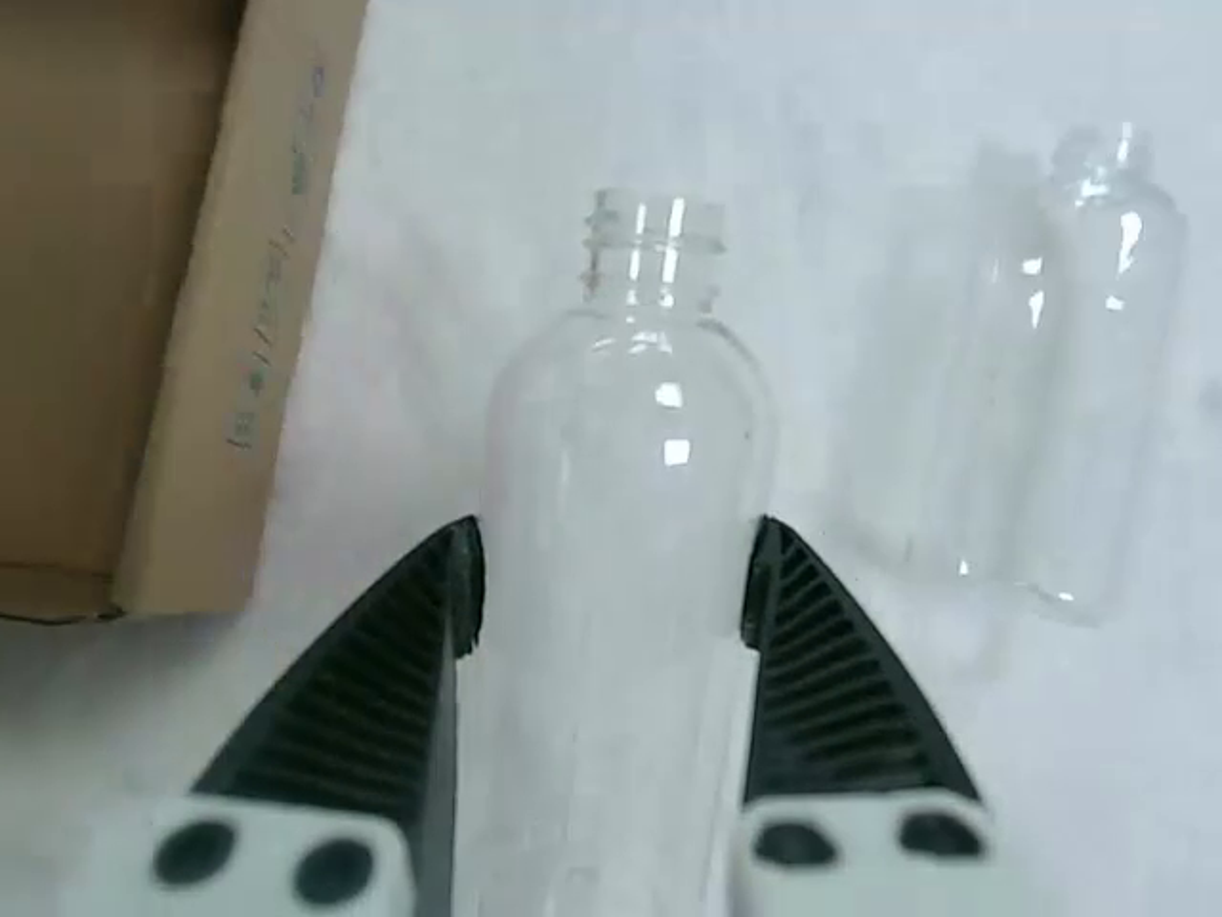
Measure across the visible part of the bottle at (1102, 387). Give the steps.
True span ≈ 13.1 cm
Opposite edges: (1086, 620), (1122, 124)
Apparent span = √((1122 - 1086)² + (620 - 124)²) = 497 px
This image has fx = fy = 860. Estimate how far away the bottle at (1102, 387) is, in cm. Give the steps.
Distance = focal length · true span / apparent span = 860 · 13.1 / 497 = 22.7 cm
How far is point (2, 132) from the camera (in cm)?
20.5
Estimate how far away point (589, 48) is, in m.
0.224
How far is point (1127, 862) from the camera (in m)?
0.196
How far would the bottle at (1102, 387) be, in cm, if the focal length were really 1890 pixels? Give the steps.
Distance = focal length · true span / apparent span = 1890 · 13.1 / 497 = 49.8 cm
